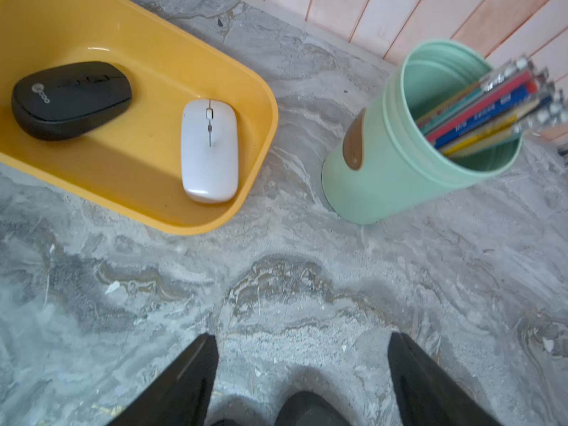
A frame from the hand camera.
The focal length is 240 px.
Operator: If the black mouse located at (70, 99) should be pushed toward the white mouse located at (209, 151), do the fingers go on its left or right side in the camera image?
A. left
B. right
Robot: A
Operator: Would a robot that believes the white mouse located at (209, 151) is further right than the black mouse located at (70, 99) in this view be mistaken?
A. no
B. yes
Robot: A
